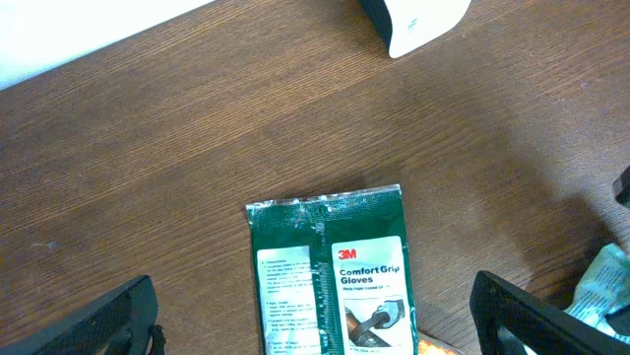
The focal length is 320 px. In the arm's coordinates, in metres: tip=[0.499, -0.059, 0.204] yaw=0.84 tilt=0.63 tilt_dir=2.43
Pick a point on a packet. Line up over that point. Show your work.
Packet: pixel (329, 240)
Spot straight below the gripper: (318, 253)
Gap right in the image ~ 0.009 m
Gap up in the image ~ 0.012 m
Image right, in the arm's axes = (cos(yaw), sin(yaw)) = (cos(0.84), sin(0.84)) = (0.667, 0.745)
Image up, in the arm's axes = (-sin(yaw), cos(yaw)) = (-0.745, 0.667)
Move = gap right * image right + gap up * image up = 0.009 * (0.667, 0.745) + 0.012 * (-0.745, 0.667) = (-0.003, 0.015) m
Goal = tip + move = (0.499, -0.059) + (-0.003, 0.015) = (0.496, -0.044) m
Distance to move = sqrt((-0.003)**2 + 0.015**2) = 0.015 m
Lined up already (within 0.02 m)? 0.015 < 0.02, so yes
